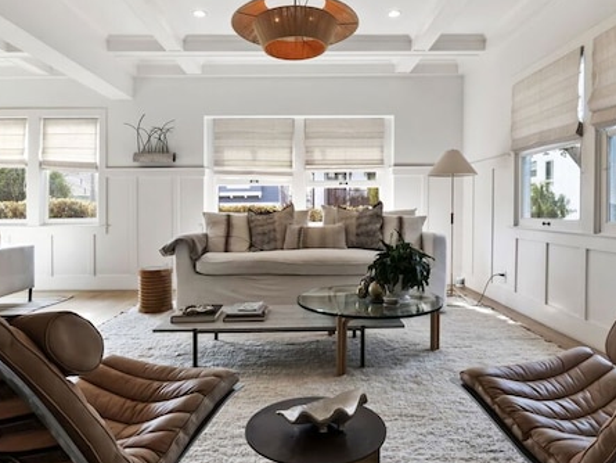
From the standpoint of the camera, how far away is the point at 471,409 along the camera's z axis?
2129mm

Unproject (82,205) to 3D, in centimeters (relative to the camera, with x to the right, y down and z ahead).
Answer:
(-276, -32, 558)

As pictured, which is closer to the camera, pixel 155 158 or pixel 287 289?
pixel 287 289

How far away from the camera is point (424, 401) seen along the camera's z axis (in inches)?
87.8

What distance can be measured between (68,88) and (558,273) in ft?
18.6

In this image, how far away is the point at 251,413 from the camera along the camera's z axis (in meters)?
2.16

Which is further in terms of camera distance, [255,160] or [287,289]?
[255,160]

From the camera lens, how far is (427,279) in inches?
109

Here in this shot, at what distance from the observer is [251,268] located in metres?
3.94

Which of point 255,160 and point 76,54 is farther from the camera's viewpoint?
point 255,160

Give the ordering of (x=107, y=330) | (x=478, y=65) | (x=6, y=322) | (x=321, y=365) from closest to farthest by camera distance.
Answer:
(x=6, y=322) < (x=321, y=365) < (x=107, y=330) < (x=478, y=65)

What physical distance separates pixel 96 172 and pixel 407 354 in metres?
4.43

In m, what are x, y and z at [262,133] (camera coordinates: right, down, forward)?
(-0.56, -1.23, 5.56)

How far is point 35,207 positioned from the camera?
18.0ft

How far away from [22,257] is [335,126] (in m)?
3.70

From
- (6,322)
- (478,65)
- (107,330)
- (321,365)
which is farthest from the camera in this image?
(478,65)

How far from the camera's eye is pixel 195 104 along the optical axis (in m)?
5.43

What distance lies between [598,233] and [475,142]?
2.30 metres

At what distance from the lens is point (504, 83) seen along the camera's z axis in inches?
169

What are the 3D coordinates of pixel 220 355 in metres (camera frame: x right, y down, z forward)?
(-0.58, 0.82, 2.99)

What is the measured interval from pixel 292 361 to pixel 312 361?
0.13 metres

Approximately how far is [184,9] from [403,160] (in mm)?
2914

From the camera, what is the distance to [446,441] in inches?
73.0
